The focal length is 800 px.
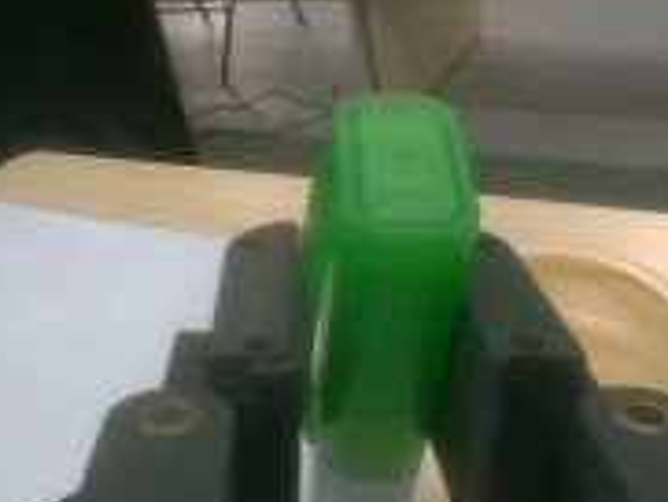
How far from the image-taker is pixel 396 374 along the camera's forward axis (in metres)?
0.09

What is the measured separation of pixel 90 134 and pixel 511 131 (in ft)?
2.94

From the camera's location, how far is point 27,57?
4.147ft

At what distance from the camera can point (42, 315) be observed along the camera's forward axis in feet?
1.41

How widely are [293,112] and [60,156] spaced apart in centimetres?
145.3

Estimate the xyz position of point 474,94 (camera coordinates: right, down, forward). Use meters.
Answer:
(0.333, -0.376, 1.935)

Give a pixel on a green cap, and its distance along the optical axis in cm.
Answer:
(385, 274), 8.3 cm

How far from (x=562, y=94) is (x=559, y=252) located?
1.72 m

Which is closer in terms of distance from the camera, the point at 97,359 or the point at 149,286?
the point at 97,359

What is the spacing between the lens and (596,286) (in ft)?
0.78

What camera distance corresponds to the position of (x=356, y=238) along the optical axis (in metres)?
0.08

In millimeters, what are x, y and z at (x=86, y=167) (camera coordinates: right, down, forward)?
(-190, -64, 602)

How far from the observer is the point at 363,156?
0.09 meters

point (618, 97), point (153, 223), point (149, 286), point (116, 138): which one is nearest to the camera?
point (149, 286)

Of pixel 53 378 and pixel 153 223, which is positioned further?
pixel 153 223

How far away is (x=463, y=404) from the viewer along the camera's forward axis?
3.36 inches

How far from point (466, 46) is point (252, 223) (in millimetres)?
1735

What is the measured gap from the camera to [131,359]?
1.270 feet
